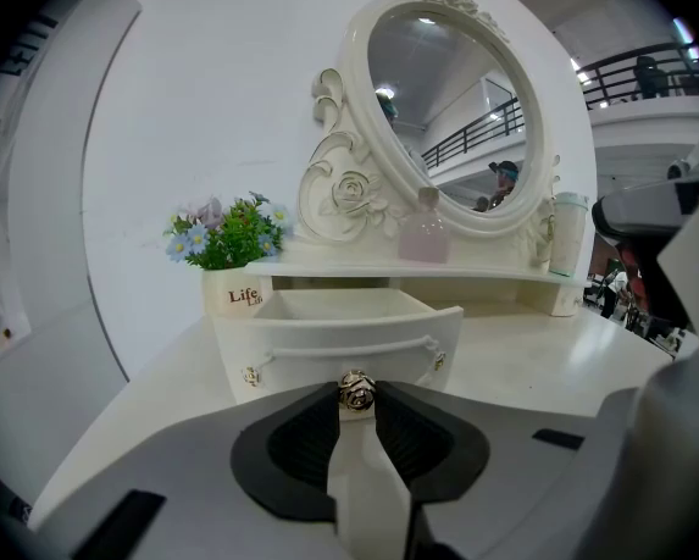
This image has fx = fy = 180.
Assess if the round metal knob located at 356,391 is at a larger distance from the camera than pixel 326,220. No.
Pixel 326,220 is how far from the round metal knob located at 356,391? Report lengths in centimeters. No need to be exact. 25 cm.
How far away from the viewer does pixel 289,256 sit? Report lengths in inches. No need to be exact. 10 in.
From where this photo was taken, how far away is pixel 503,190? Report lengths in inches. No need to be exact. 13 in.
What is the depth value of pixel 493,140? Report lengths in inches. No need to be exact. 12 in.
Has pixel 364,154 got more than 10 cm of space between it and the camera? Yes.
